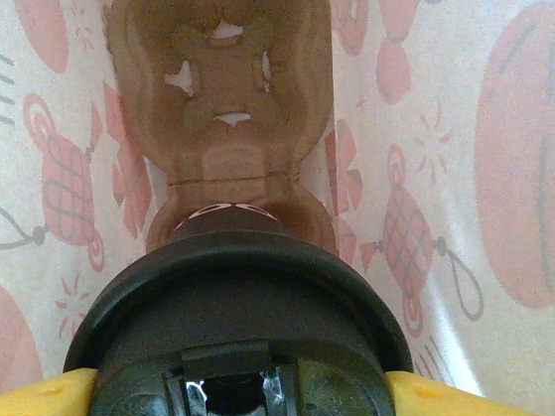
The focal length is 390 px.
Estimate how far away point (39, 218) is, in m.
0.108
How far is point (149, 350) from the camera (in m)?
0.074
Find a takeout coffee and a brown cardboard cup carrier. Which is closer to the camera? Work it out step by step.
Takeout coffee: at (239, 328), depth ~ 7.4 cm
Brown cardboard cup carrier: at (217, 108), depth ~ 22.7 cm
Compare the depths: 7.4 < 22.7
Closer: takeout coffee
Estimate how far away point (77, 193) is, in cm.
13.4
